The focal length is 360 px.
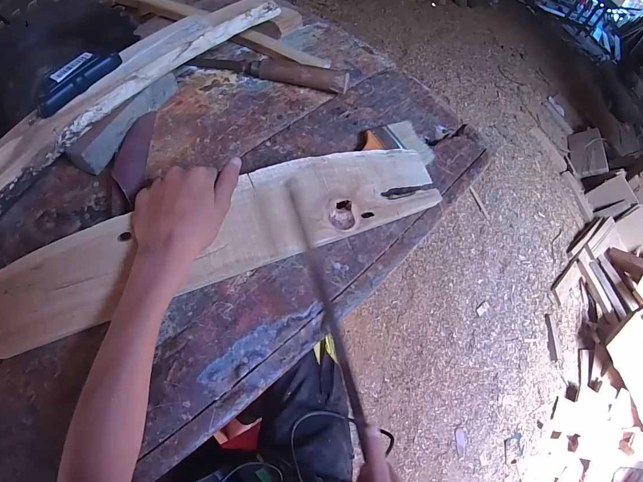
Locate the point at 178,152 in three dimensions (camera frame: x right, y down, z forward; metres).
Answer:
(-0.154, -0.102, 0.364)

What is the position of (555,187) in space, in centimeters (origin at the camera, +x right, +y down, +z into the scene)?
(127.1, -32.6, 159.5)

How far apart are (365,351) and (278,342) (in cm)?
78.9

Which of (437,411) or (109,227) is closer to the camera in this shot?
(109,227)

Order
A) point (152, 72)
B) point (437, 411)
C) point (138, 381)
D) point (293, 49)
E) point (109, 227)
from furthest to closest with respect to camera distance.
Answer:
point (437, 411), point (293, 49), point (152, 72), point (109, 227), point (138, 381)

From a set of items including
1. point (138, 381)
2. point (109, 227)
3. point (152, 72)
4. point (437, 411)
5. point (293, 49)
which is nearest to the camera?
point (138, 381)

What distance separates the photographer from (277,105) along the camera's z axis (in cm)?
41.8

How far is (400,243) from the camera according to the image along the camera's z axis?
0.371 meters

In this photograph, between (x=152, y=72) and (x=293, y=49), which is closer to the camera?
(x=152, y=72)

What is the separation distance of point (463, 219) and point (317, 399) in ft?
3.483

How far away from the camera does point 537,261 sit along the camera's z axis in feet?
4.497

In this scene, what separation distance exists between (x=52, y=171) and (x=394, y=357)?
40.15 inches

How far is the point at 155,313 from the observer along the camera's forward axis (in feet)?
0.763

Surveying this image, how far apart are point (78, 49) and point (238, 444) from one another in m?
0.624

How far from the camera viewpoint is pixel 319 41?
0.498 meters

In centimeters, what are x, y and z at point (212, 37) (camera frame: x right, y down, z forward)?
(-12.0, -25.4, 37.0)

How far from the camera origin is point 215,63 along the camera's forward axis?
17.09 inches

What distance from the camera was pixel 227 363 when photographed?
28.9 centimetres

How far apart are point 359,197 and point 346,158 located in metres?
0.045

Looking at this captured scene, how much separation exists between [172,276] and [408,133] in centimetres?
32.6

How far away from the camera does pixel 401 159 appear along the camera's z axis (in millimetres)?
382

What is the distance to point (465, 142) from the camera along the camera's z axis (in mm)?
463

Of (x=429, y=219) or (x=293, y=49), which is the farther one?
(x=293, y=49)
